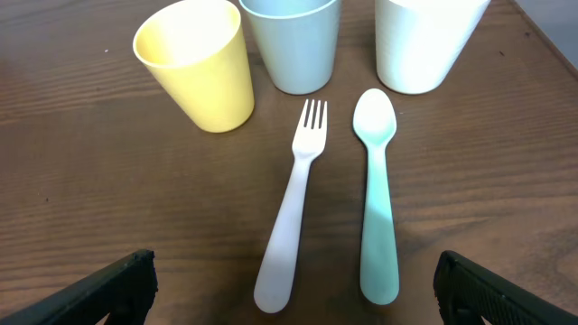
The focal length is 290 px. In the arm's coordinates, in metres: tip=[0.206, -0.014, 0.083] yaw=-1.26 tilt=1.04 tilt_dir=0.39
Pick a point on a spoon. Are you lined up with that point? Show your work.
Spoon: pixel (374, 116)
Going straight down, the gripper lands at: (308, 307)
Gap right in the picture ≈ 0.058 m
Gap up in the picture ≈ 0.139 m
Picture right, in the arm's axes = (cos(yaw), sin(yaw)) = (cos(-1.26), sin(-1.26)) = (0.306, -0.952)
Picture up, in the arm's axes = (-sin(yaw), cos(yaw)) = (0.952, 0.306)
Move = gap right × picture right + gap up × picture up = 0.058 × (0.306, -0.952) + 0.139 × (0.952, 0.306) = (0.150, -0.013) m
Goal = tip + move = (0.206, -0.014) + (0.150, -0.013) = (0.356, -0.027) m
Distance to move = √(0.150² + (-0.013)²) = 0.151 m
Lined up (within 0.02 m)? 0.151 ≥ 0.02, so no
